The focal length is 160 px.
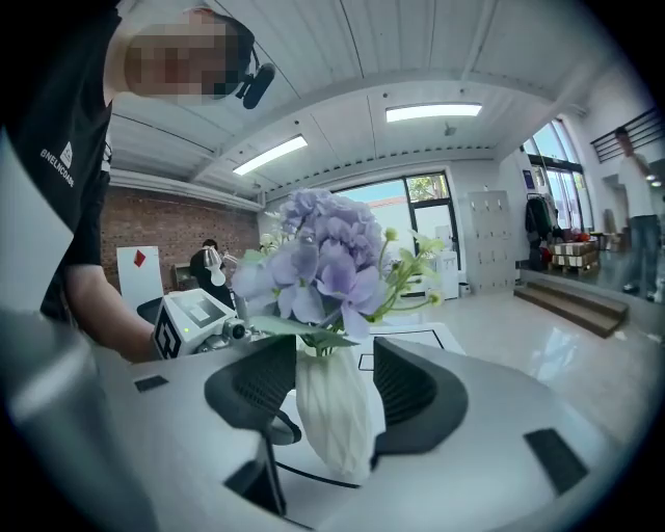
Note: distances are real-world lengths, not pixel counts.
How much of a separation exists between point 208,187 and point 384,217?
3656 mm

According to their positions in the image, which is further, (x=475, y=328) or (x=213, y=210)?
(x=213, y=210)

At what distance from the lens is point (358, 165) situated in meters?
2.836

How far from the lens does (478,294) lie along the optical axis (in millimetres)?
2080

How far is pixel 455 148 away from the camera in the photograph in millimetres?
2178

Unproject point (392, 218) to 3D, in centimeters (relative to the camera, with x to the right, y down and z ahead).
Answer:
(119.2, -91.4, 307.1)

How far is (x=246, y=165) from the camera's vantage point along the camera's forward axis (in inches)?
70.02

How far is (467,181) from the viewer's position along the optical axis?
229.9 cm

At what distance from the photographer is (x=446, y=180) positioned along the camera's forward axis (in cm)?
255.9

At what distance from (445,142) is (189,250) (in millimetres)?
4881

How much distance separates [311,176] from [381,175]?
1.486m

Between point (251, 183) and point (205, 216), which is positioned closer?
point (205, 216)

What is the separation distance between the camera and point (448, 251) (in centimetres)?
218.9

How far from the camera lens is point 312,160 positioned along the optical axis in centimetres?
253.3

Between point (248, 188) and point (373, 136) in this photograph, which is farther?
point (248, 188)

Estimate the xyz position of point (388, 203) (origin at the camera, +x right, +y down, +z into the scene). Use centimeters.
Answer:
(111.4, -124.6, 305.7)

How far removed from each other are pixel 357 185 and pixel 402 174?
968 mm

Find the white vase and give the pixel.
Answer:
(339,430)
